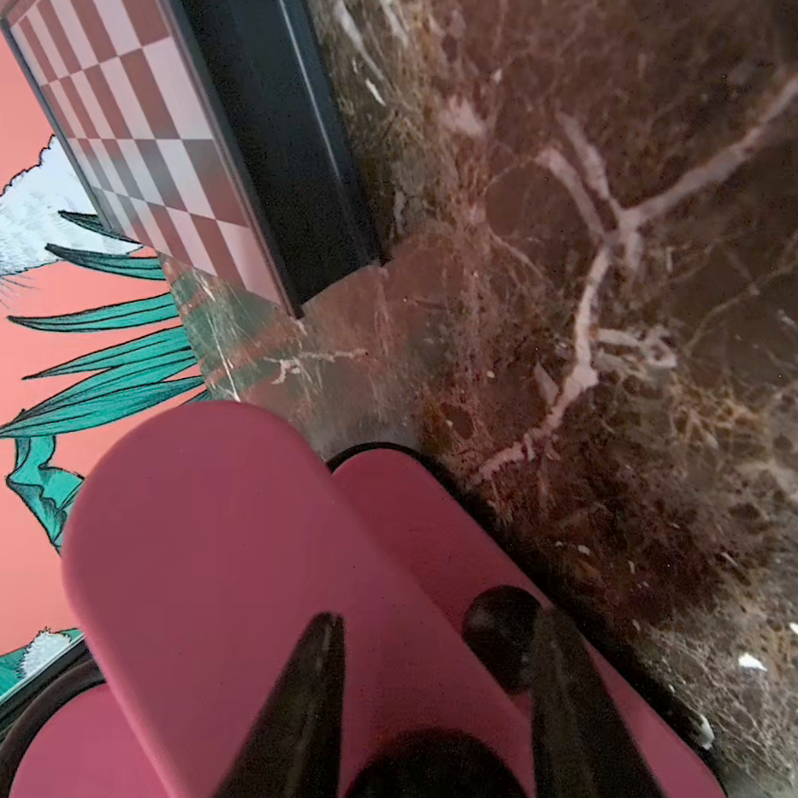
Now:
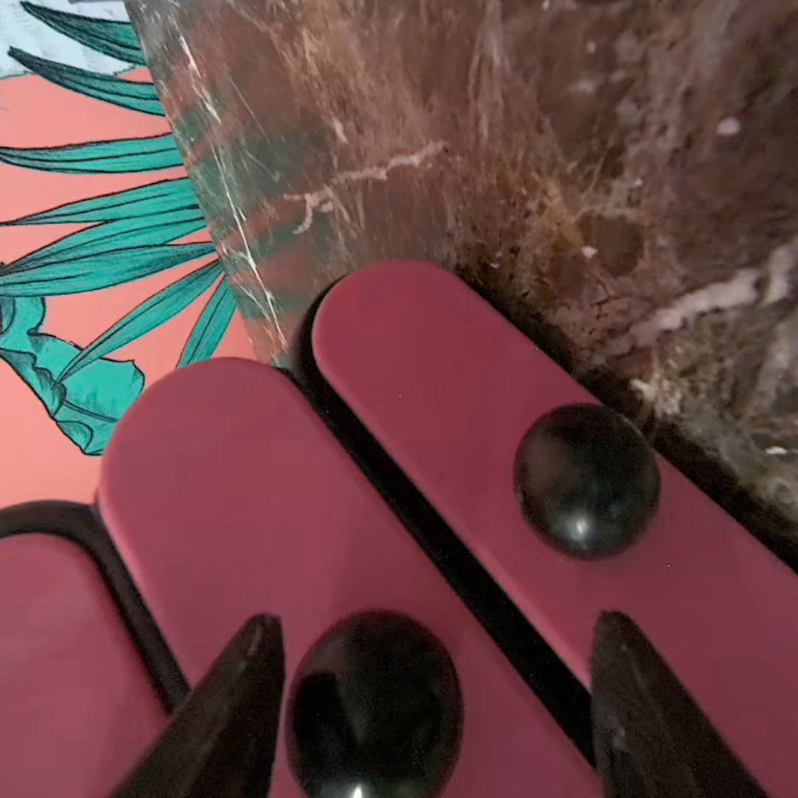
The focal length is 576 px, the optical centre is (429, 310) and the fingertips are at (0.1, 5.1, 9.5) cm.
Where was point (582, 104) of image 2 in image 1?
[430, 349]
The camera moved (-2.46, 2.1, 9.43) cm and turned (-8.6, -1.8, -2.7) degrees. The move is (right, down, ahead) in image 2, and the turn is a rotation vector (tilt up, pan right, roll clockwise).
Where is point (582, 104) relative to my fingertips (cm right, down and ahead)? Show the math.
Same point in image 1: (430, 349)
Lens distortion: small, but non-square pixels can throw off triangulation
Depth ≈ 11.8 cm
Right of the camera ≈ 3.1 cm
Down from the camera ≈ -3.9 cm
From the fingertips = (right, down, depth) - fingertips = (3.1, -3.9, 11.8) - (0.1, 5.1, 9.5) = (3.0, -9.0, 2.3) cm
Between the fingers? no
